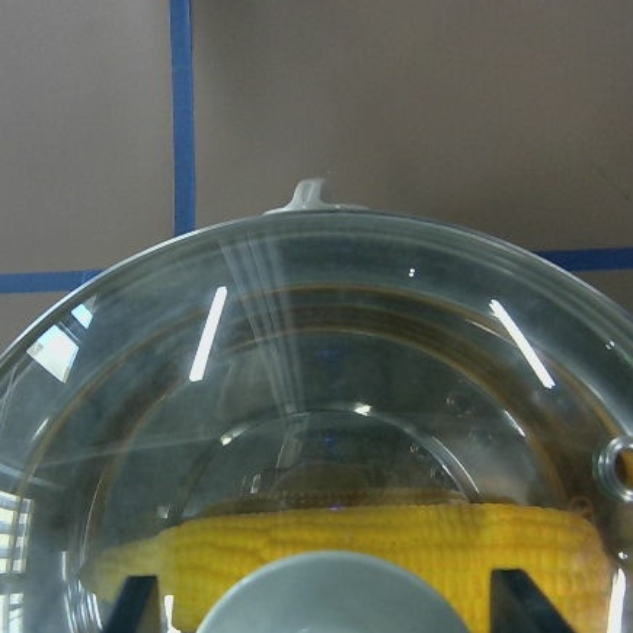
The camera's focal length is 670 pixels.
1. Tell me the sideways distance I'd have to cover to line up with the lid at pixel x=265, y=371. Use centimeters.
1.4 cm left
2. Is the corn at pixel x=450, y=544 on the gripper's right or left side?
right
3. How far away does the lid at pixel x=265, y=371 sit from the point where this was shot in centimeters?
approx. 24.4 cm
